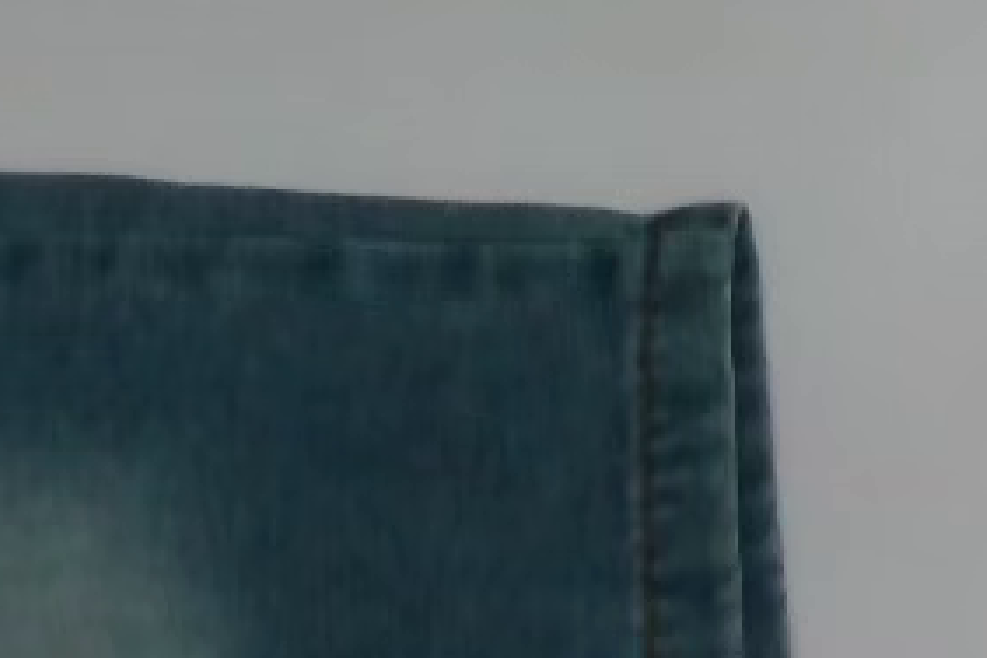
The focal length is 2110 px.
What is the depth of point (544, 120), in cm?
44.0
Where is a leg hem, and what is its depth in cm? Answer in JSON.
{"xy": [694, 544], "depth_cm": 36.4}
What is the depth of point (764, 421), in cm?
38.2
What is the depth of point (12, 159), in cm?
45.1
